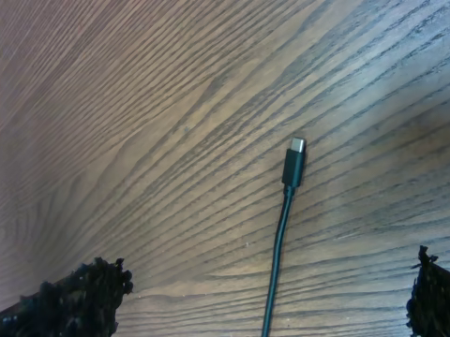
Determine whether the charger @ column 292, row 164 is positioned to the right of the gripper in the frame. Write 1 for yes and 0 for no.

1

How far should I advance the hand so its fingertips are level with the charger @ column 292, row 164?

8.6 cm ahead.

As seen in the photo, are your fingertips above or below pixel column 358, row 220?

In the photo, the fingertips are below pixel column 358, row 220.

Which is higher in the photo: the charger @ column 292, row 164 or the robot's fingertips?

The charger @ column 292, row 164 is higher in the photo.

